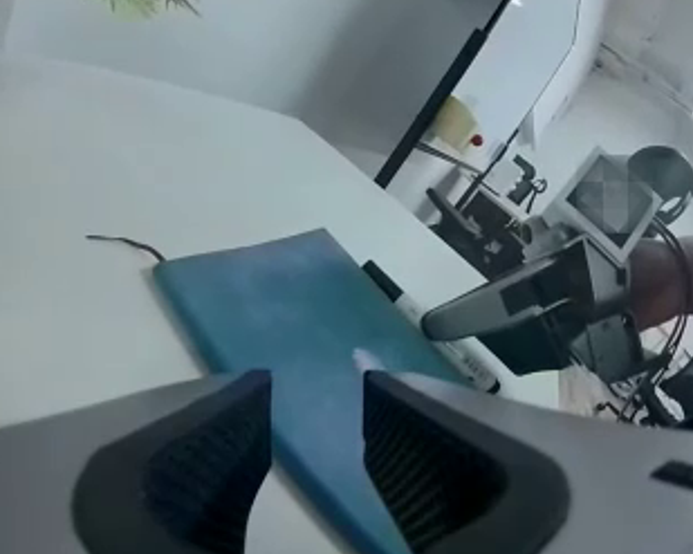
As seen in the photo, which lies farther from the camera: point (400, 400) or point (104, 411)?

point (400, 400)

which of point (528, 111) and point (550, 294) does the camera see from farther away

point (528, 111)

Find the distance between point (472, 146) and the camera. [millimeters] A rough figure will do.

825 mm

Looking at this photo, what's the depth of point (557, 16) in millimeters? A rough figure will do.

959 mm

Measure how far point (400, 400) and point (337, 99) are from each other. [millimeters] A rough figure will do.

1023 mm

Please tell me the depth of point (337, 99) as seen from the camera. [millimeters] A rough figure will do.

944 mm

